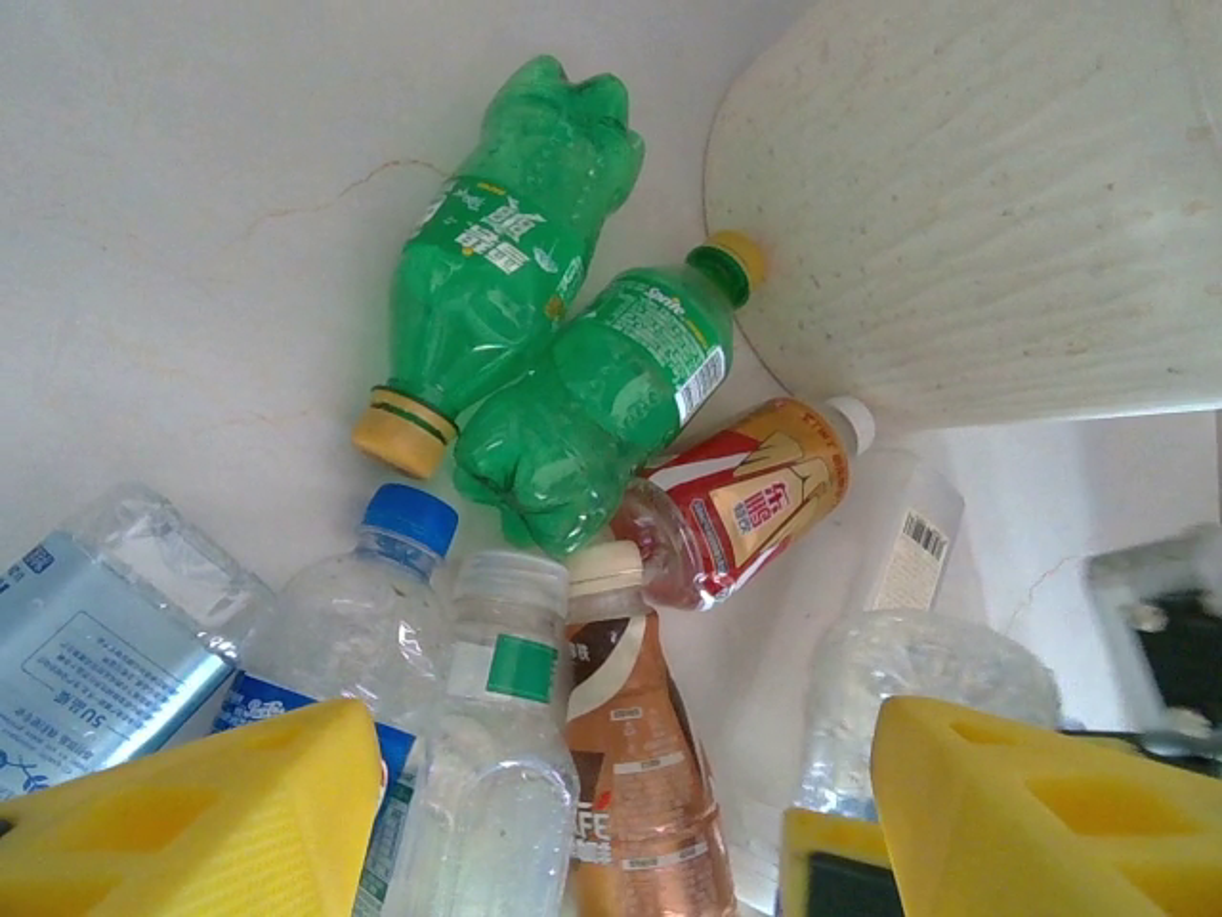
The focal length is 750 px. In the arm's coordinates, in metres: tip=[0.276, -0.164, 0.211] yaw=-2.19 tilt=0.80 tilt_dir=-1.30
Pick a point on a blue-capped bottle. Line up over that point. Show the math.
Blue-capped bottle: pixel (358, 629)
Where the gripper would land: (349, 645)
Gap right in the picture: about 0.002 m
Gap up in the picture: about 0.004 m
Picture right, in the arm's axes = (cos(yaw), sin(yaw)) = (cos(-2.19), sin(-2.19)) = (-0.580, -0.814)
Picture up, in the arm's axes = (-sin(yaw), cos(yaw)) = (0.814, -0.580)
Move = gap right * picture right + gap up * picture up = 0.002 * (-0.580, -0.814) + 0.004 * (0.814, -0.580) = (0.002, -0.004) m
Target = tip + move = (0.276, -0.164) + (0.002, -0.004) = (0.278, -0.168) m
Distance to move = sqrt(0.002^2 + (-0.004)^2) = 0.004 m
Lined up before moving (within 0.02 m)? 0.004 < 0.02, so yes
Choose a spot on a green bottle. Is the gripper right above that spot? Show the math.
Green bottle: pixel (489, 276)
Where the gripper would land: (349, 645)
Gap right in the picture: about 0.038 m
Gap up in the picture: about 0.116 m
Picture right, in the arm's axes = (cos(yaw), sin(yaw)) = (cos(-2.19), sin(-2.19)) = (-0.580, -0.814)
Picture up, in the arm's axes = (-sin(yaw), cos(yaw)) = (0.814, -0.580)
Move = gap right * picture right + gap up * picture up = 0.038 * (-0.580, -0.814) + 0.116 * (0.814, -0.580) = (0.072, -0.098) m
Target = tip + move = (0.276, -0.164) + (0.072, -0.098) = (0.348, -0.262) m
Distance to move = sqrt(0.072^2 + (-0.098)^2) = 0.122 m
Lined up (within 0.02 m)? 0.122 >= 0.02, so no
